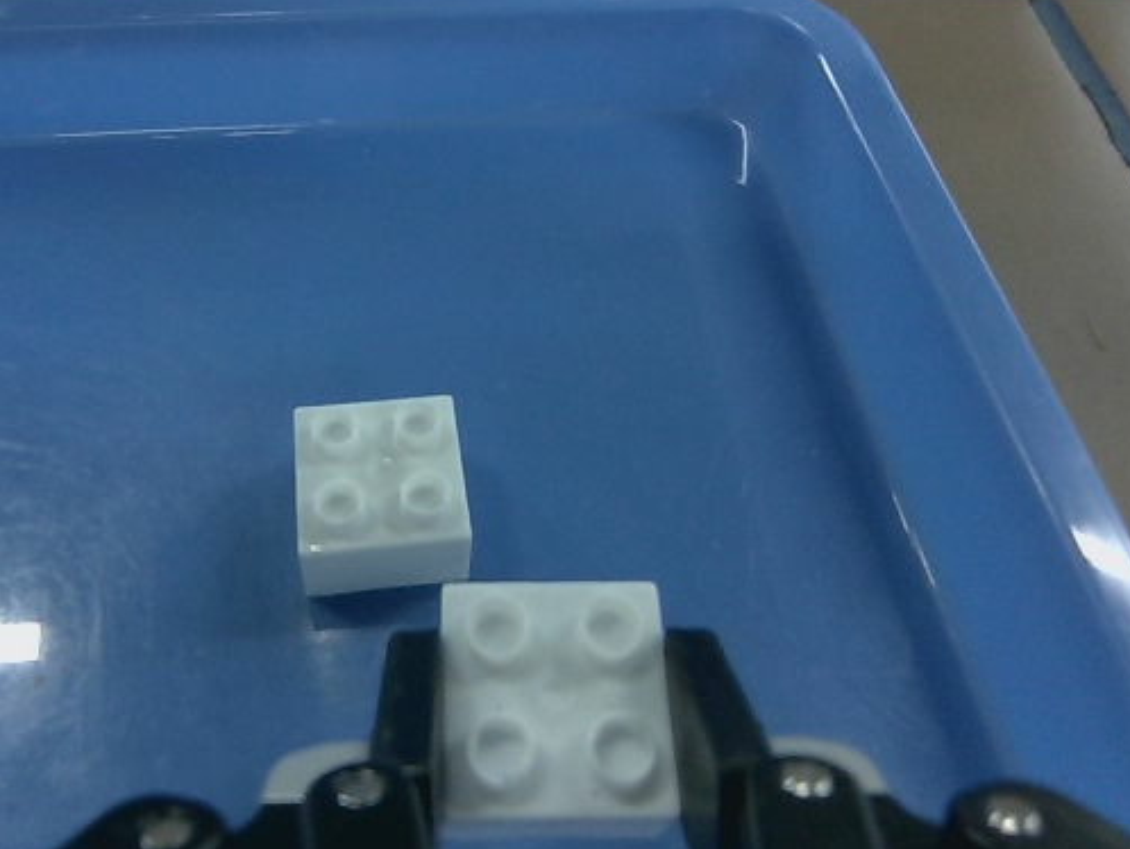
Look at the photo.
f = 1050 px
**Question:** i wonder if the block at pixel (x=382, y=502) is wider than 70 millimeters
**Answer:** Nope

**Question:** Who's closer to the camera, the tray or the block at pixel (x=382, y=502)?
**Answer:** Pretty sure it's the block.

